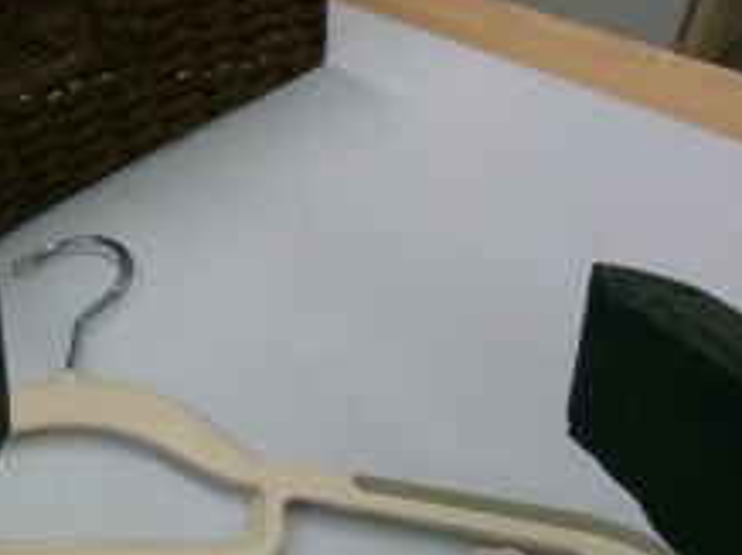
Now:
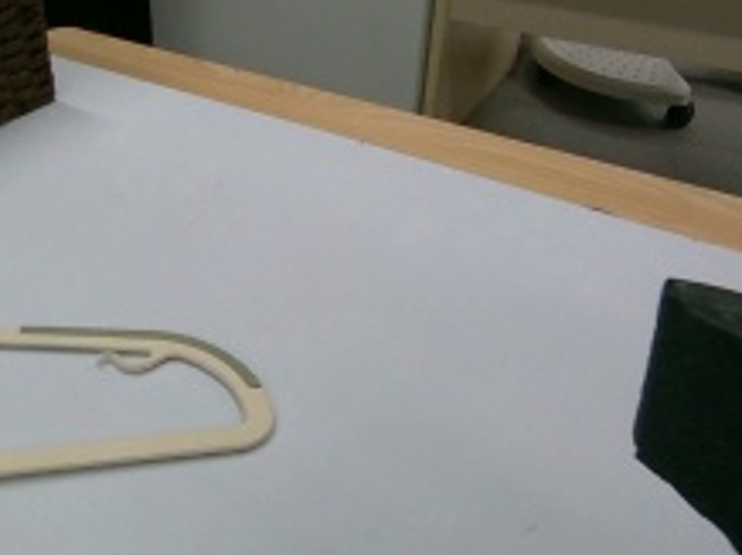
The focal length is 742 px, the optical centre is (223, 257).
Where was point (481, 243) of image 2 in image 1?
out of view
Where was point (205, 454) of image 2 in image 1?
out of view
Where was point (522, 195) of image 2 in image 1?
out of view
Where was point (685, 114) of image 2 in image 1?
out of view
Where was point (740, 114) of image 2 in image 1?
out of view
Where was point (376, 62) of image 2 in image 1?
out of view
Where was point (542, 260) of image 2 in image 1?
out of view
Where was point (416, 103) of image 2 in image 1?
[680, 30]
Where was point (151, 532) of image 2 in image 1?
out of view
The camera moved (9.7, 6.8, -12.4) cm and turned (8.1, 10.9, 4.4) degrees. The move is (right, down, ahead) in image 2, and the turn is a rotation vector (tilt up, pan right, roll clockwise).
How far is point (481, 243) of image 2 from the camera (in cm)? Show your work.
Same point in image 1: out of view, so can't triangulate
Depth by eye ≈ 39.6 cm
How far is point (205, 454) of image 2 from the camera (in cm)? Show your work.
Same point in image 1: out of view, so can't triangulate
Depth by eye ≈ 29.2 cm
